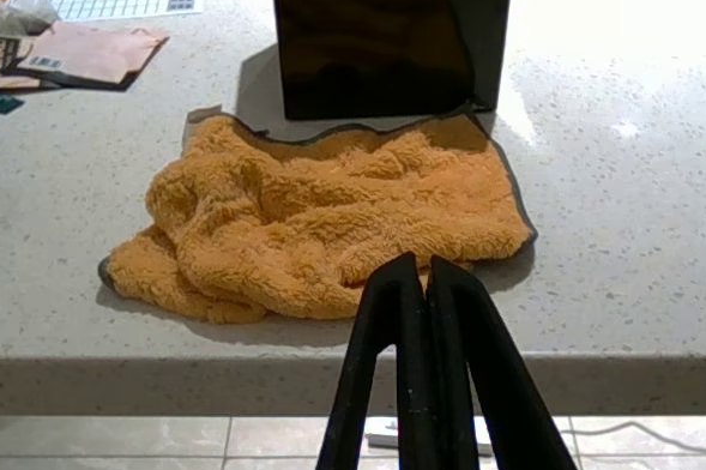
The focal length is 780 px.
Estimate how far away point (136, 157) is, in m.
0.461
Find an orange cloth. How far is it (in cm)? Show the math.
Position in the image: (283, 216)
Edges: (152, 218), (525, 218)
Size in the image = 525 − 152 = 373 px
True size ≈ 18.4 cm
Distance from the camera = focal length × true size ÷ size in the image = 780 × 18.4 ÷ 373 = 38.5 cm
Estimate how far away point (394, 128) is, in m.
0.477
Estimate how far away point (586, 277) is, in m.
0.368
